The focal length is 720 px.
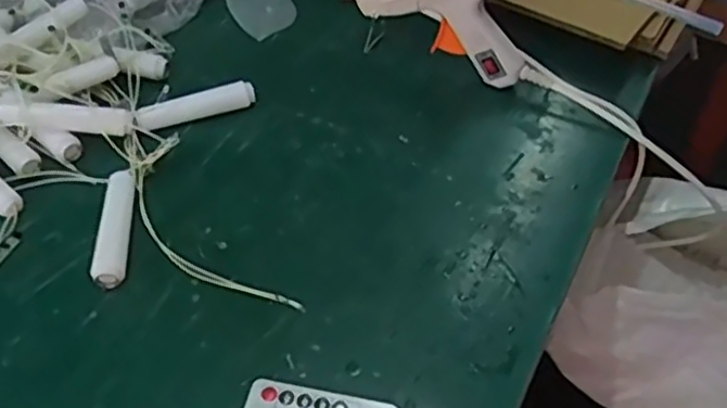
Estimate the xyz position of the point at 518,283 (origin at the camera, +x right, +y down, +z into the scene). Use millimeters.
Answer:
(98, 50, 457)

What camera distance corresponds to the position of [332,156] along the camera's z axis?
53.6 cm

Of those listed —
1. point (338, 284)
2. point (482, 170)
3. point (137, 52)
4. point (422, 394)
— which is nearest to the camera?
point (422, 394)

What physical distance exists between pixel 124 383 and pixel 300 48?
334 mm

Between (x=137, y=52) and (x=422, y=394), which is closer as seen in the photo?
(x=422, y=394)

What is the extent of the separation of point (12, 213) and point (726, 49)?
130.1 cm

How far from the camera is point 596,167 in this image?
527 mm

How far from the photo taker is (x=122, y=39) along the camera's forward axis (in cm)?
60.0

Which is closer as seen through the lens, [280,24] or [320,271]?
[320,271]

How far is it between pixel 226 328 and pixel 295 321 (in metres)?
0.041

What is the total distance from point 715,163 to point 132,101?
1503mm

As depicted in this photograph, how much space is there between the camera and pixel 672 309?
2.109 ft

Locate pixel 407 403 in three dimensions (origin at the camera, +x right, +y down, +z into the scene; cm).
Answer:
(2.4, 11.0, 40.2)

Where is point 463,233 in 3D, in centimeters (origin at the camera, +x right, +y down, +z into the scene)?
(6.7, 2.0, 48.7)

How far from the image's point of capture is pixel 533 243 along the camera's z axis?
0.479m

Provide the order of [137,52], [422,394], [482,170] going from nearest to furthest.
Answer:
[422,394], [482,170], [137,52]

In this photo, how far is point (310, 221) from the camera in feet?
1.616

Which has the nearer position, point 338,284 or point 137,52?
point 338,284

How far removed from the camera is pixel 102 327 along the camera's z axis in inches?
17.14

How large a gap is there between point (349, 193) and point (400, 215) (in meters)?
0.041

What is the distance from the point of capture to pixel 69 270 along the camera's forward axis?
466mm

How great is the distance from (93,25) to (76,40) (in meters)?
0.049

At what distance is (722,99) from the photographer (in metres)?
1.492
